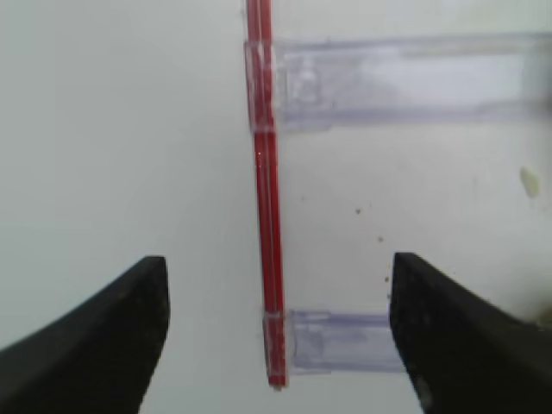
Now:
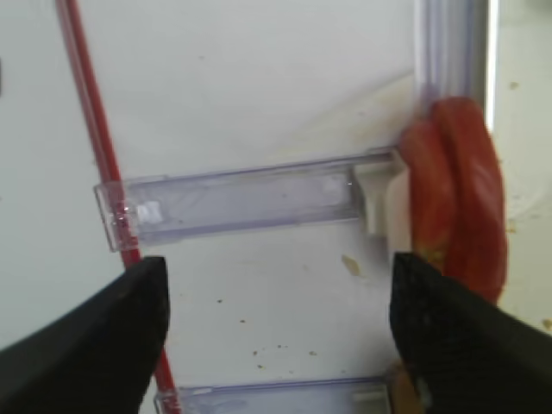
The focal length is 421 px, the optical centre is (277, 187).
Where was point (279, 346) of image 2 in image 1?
hidden
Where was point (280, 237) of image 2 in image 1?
[451, 137]
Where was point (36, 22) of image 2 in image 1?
out of view
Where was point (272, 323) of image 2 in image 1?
[412, 243]
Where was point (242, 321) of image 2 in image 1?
[379, 238]
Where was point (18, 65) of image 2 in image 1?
out of view
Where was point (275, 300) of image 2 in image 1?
[423, 216]
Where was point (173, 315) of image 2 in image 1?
[297, 221]
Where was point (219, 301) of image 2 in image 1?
[357, 211]
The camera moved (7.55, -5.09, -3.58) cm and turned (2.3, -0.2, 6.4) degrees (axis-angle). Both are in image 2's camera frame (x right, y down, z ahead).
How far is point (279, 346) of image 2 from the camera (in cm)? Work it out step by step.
In image 1: hidden, so can't triangulate
Depth by eye ~ 25.3 cm
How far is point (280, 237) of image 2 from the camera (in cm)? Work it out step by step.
In image 1: (451, 137)
Lens distortion: small
Corrected for the turn = (451, 137) rotated by (-2.3, 0.2, -6.4) degrees = (446, 135)
Disparity in x = 446 - 280 = 166 px
Pixels from centre = 446 - 277 = 169 px
Depth = (focal length * move right - pixels from centre * move ahead) / disparity = (421 * 7.55 - 169 * (-3.58)) / 166 = (3178.55 - (-605.02)) / 166 = 3783.57 / 166 = 22.8 cm
